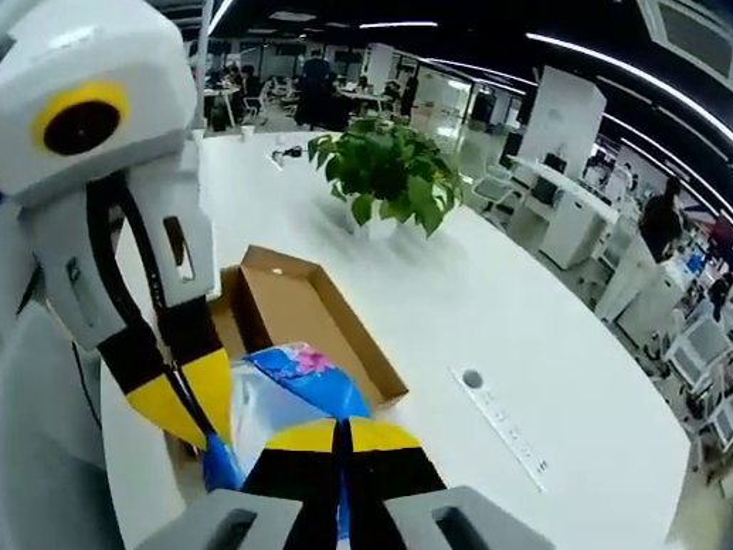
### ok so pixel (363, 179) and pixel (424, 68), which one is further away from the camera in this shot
Pixel (424, 68)

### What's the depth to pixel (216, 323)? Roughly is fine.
46 centimeters

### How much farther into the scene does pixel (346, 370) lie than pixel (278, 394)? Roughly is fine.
29 centimeters

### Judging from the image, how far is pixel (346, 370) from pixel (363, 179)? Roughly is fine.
40 centimeters

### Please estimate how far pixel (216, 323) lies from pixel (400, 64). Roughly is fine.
712 centimeters

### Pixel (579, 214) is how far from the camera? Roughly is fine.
233 centimeters

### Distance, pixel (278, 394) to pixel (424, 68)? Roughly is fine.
701 centimeters

